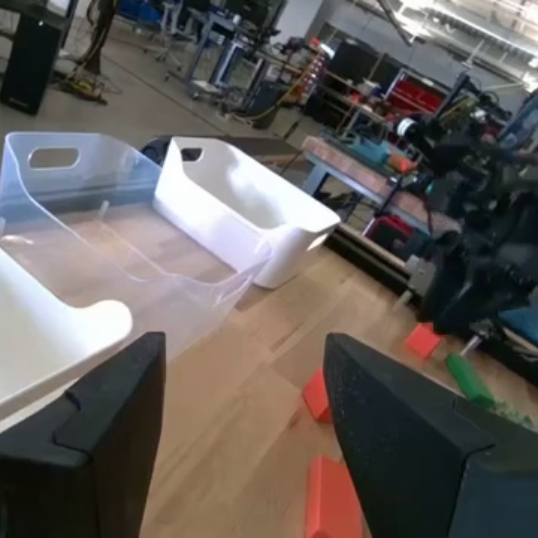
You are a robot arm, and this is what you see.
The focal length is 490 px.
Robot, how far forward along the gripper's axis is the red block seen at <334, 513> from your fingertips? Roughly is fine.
That'd be 12 centimetres.
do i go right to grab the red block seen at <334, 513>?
yes
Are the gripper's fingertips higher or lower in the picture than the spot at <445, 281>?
The gripper's fingertips are lower in the picture.
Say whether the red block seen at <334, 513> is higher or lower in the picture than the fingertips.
In the picture, the red block seen at <334, 513> appears lower than the fingertips.
